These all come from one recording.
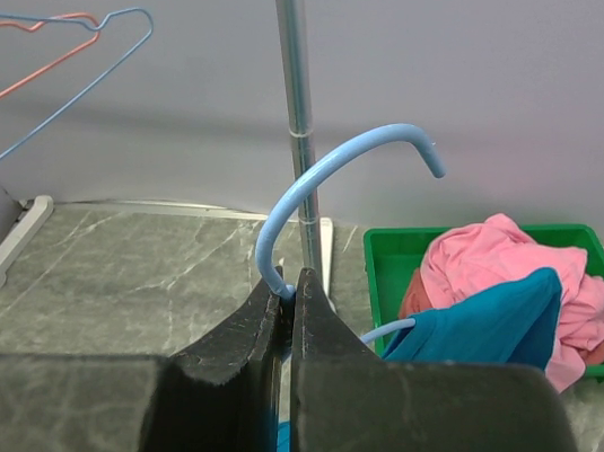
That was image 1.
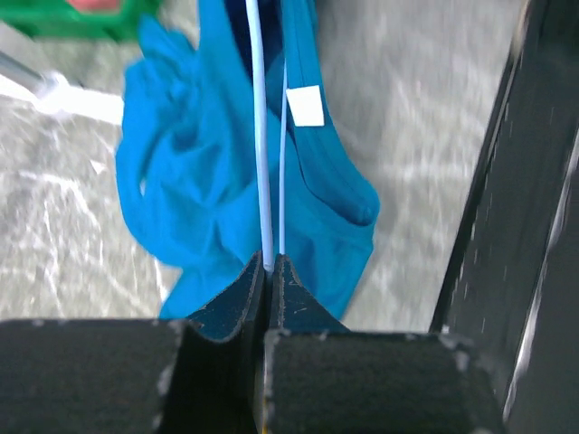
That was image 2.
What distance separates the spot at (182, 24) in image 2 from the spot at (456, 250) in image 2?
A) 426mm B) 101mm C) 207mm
A
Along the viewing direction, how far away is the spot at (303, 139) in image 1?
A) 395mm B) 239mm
A
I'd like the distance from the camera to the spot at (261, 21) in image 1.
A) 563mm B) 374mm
A
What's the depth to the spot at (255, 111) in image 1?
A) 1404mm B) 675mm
B
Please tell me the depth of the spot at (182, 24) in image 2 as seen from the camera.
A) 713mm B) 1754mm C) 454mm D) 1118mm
C
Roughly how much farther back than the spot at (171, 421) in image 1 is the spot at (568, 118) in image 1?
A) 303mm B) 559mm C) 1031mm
B
